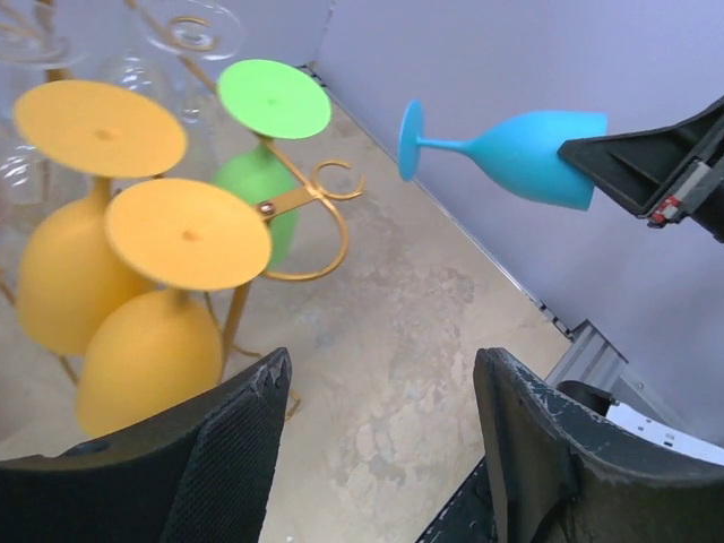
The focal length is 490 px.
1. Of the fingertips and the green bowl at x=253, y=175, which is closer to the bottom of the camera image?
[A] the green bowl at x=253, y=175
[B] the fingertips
[B] the fingertips
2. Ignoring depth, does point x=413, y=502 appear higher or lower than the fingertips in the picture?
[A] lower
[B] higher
[A] lower
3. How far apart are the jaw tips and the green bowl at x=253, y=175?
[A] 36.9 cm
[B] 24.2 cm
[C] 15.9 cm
[B] 24.2 cm
